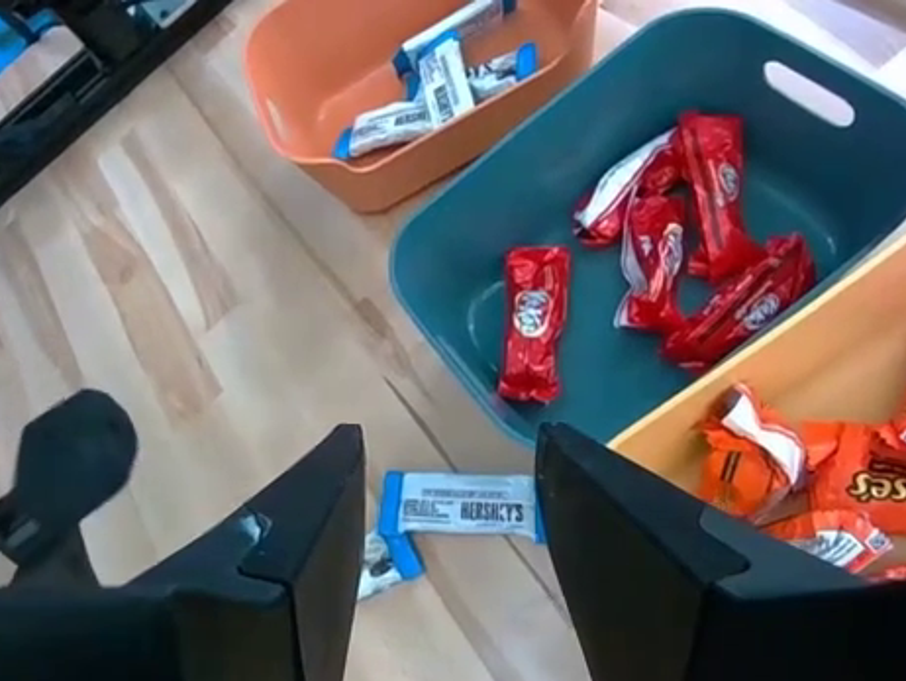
**Question:** To get the tool pointing straight at the orange bin near [324, 42], which way do I go and by how much? A rough figure will do.
**Answer:** 3 inches to the left, 4 inches up

**Question:** Along the approach axis only, how far from the fingertips to the orange bin near [324, 42]? A rough figure will do.
**Answer:** 15 inches

**Question:** The teal bin near [838, 179] sits on which side of the fingers, left or right?
**Answer:** Right

**Question:** What advance is still needed to bring the fingertips level with the teal bin near [838, 179]? A rough figure will do.
**Answer:** 8 inches

**Question:** Estimate the vertical offset, in the gripper's own frame, from the end-effector axis to the teal bin near [838, 179]. A rough figure will do.
**Answer:** 1 inch up

